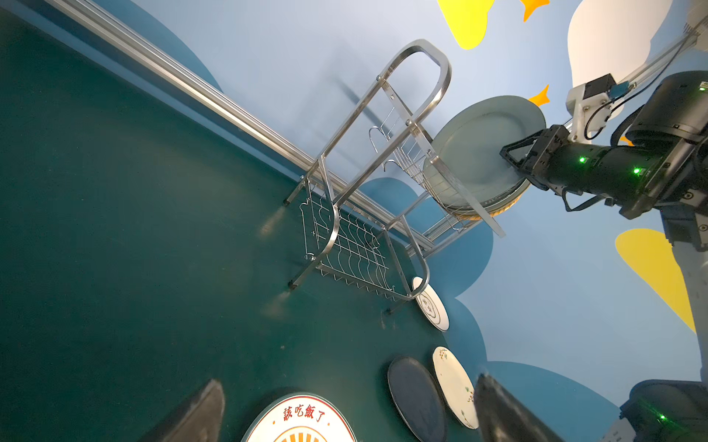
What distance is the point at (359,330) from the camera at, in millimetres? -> About 537 mm.
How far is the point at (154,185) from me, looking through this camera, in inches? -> About 15.0 in.
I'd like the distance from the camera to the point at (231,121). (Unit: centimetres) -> About 51.4 cm.
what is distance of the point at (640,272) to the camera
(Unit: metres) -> About 0.613 m.
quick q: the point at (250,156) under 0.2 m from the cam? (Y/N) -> N.
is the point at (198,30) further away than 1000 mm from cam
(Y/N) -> N.
